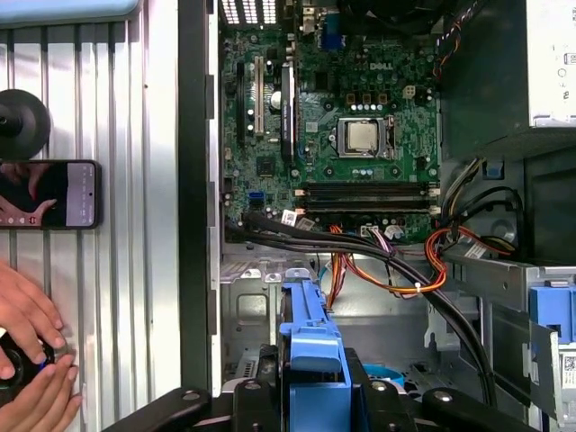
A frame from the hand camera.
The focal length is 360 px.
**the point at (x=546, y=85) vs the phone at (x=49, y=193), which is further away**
Looks like the phone at (x=49, y=193).

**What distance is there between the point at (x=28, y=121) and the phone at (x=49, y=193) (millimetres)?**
Somewhere around 87mm.

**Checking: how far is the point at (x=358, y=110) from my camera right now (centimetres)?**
It's about 39.9cm away.

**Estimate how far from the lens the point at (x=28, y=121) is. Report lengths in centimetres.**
Maybe 40.6cm.

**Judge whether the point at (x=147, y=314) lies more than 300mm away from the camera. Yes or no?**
yes

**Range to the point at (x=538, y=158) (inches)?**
15.3in from the camera.

